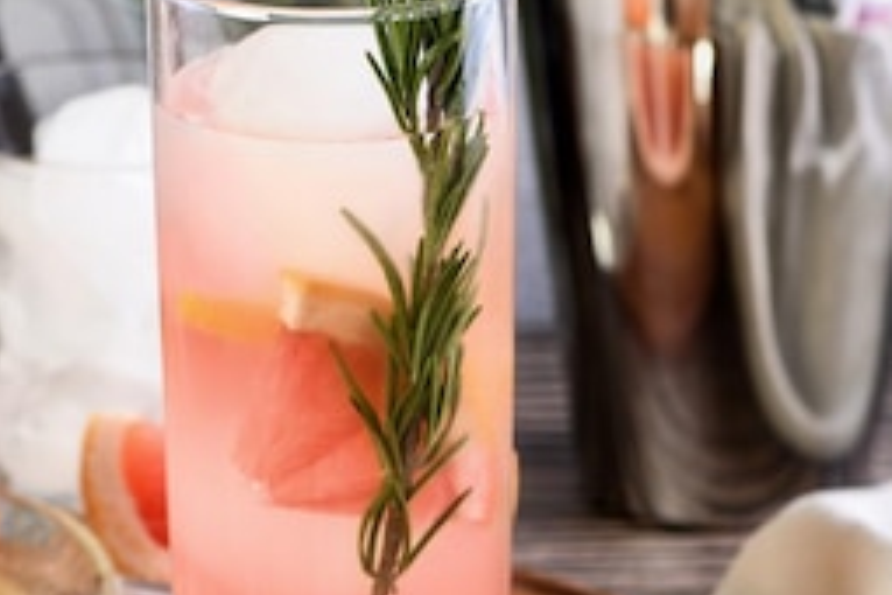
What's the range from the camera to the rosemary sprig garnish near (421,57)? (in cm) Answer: 78.0 cm.
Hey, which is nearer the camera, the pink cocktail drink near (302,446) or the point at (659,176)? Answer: The pink cocktail drink near (302,446).
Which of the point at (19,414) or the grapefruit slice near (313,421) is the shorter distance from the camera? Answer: The grapefruit slice near (313,421).
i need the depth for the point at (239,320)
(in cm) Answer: 79.6 cm.
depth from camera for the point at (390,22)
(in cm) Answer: 77.3 cm.
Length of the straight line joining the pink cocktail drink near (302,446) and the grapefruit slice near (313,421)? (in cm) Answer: 0.5 cm.
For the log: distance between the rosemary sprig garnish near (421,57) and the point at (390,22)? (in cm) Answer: 1.0 cm.
